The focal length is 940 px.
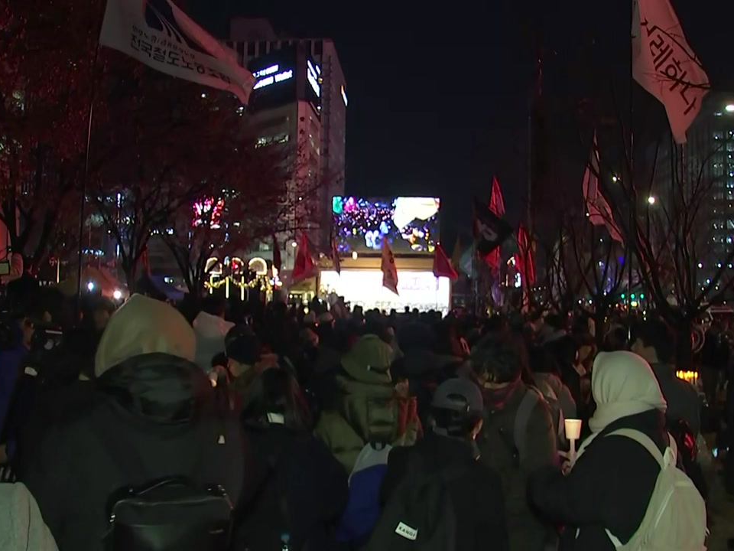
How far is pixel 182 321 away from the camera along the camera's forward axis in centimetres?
380

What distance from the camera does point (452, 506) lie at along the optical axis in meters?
3.98

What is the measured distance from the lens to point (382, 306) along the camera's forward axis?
6018 centimetres

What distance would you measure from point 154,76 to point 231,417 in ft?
57.7

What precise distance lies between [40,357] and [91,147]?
12298mm

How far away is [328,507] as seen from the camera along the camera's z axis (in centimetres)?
445

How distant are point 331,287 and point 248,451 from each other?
204 ft

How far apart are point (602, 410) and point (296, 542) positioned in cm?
153

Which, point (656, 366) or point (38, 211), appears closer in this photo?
point (656, 366)

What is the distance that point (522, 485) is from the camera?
538 centimetres

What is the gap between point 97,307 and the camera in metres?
8.89

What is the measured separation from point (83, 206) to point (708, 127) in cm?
4369

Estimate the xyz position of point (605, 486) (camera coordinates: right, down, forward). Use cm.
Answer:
(93, 83, 366)

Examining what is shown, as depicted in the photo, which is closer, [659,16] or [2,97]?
[659,16]

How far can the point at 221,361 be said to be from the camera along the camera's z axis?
8187mm

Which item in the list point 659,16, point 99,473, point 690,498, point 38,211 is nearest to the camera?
point 99,473

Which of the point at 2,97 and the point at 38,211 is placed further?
the point at 38,211

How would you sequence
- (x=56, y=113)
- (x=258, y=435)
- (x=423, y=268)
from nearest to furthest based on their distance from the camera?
1. (x=258, y=435)
2. (x=56, y=113)
3. (x=423, y=268)

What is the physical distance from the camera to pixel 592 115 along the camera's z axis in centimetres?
1754

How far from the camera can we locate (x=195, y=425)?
317cm

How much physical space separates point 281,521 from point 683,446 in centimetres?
241

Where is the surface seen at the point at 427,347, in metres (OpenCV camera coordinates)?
(0.60, 0.70, 9.20)

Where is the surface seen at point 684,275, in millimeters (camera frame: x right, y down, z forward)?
(5786, 7, 17014)
